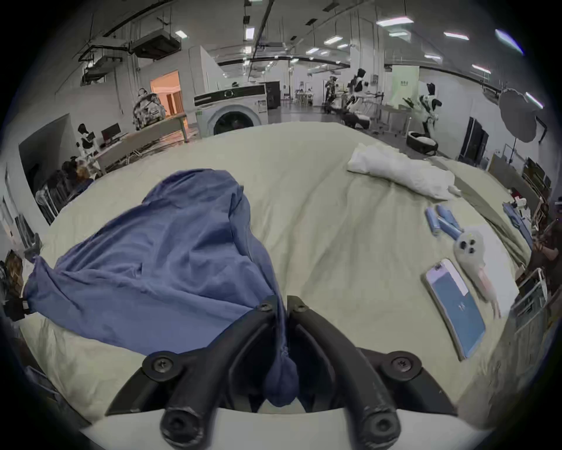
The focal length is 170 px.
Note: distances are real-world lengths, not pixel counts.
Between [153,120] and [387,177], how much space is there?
1.47 meters

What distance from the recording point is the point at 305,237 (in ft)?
0.78

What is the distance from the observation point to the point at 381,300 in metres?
0.16

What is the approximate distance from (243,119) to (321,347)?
1525 mm

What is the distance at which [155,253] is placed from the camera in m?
0.23

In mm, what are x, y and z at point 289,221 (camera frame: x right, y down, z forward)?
(14, -6, 262)

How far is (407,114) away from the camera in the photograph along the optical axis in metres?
2.70

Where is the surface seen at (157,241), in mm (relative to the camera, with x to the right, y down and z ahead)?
(-233, 30, 259)

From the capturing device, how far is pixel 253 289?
18.8 centimetres

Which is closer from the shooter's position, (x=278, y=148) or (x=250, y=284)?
(x=250, y=284)

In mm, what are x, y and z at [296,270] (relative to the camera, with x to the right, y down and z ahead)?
(19, 57, 201)

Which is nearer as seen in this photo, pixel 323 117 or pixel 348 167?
pixel 348 167

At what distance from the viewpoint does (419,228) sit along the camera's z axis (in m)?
0.23

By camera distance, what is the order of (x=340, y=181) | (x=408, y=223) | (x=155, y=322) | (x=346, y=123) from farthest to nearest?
1. (x=346, y=123)
2. (x=340, y=181)
3. (x=408, y=223)
4. (x=155, y=322)

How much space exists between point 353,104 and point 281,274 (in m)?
4.47

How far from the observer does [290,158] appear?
0.43 metres

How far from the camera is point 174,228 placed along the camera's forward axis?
0.28 meters

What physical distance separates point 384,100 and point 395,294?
554.5cm

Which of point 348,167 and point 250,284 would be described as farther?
point 348,167

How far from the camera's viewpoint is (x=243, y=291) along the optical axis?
185 millimetres

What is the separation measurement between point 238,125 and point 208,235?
4.391ft

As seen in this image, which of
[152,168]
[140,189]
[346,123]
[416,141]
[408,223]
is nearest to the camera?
[408,223]

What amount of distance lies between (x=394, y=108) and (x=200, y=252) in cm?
484.5
